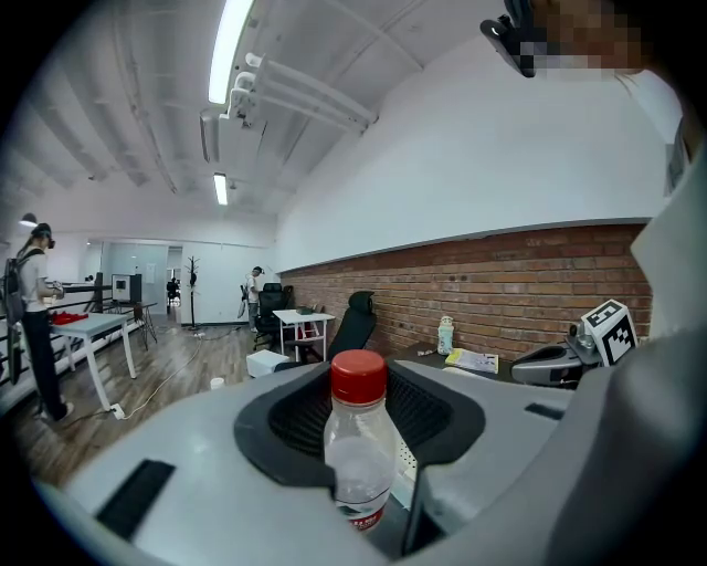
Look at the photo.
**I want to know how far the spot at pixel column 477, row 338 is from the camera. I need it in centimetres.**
It's 81.2 cm away.

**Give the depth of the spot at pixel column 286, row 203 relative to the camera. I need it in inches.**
It's 148.7 in away.

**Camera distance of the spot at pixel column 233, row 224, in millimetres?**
Close to 3767 mm.

